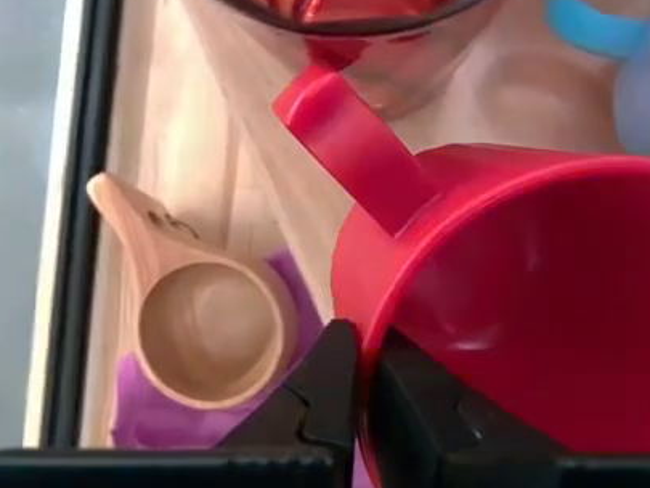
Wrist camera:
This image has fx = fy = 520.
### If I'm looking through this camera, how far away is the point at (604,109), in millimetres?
191 millimetres.

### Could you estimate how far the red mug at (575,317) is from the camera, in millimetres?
That's 145 millimetres.

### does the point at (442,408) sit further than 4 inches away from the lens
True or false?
false

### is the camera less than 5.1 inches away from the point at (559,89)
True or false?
false

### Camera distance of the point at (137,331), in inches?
It's about 11.6 inches away.

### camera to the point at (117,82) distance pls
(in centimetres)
The point at (117,82) sits about 37.5 centimetres away.

